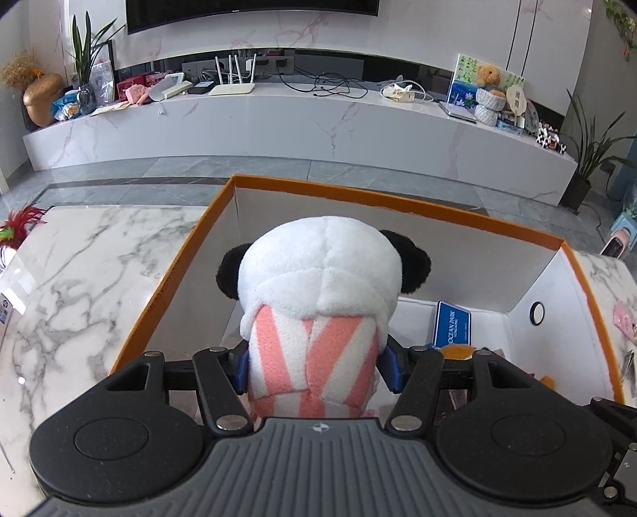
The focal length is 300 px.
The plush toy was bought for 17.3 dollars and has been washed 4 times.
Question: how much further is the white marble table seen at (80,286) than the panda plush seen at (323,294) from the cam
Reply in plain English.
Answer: It's 6.2 inches deeper.

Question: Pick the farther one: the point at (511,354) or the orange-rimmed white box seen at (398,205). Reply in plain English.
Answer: The point at (511,354) sits farther back.

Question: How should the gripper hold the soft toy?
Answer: Squeeze it gently around its body, just firmly enough that it doesn't slip.

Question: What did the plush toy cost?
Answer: 17.3 dollars

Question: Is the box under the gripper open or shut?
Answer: It is open at the top.

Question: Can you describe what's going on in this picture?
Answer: A black gripper holds a plush toy with a white head, black ears and a striped body over an open box on a marble surface, with a long marble shelf behind.

